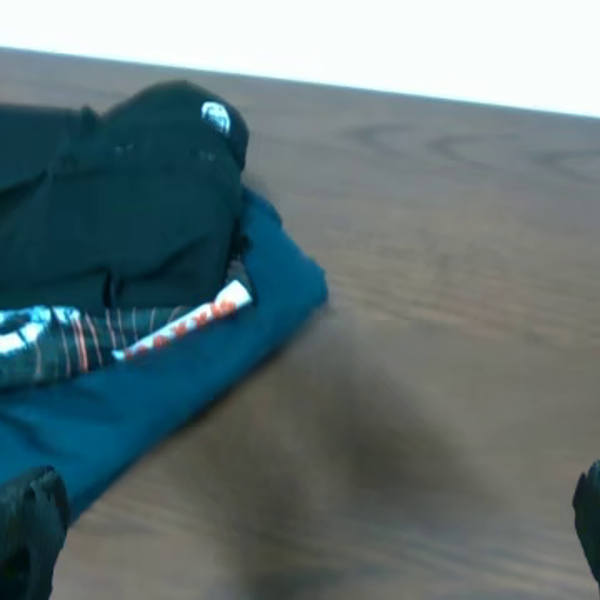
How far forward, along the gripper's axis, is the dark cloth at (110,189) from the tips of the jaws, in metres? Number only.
0.235
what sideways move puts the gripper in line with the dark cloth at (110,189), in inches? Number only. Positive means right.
-4.8
